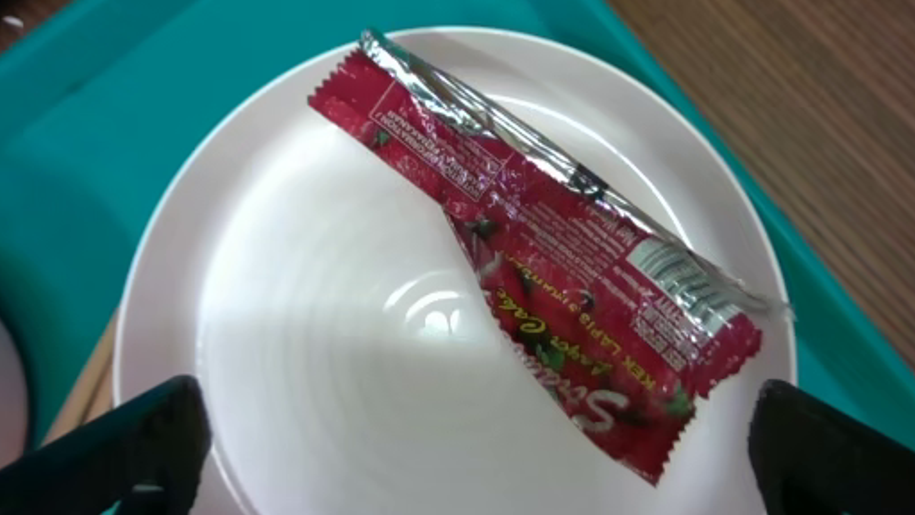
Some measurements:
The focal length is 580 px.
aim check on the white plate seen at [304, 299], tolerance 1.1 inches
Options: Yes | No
No
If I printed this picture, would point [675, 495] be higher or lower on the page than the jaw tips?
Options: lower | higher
lower
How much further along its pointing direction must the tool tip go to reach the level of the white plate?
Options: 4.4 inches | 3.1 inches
3.1 inches
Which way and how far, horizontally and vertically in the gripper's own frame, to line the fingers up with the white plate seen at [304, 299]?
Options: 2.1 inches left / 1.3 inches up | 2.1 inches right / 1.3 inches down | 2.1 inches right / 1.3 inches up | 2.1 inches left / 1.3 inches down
2.1 inches left / 1.3 inches down
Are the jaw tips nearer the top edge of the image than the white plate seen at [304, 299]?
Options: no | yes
no
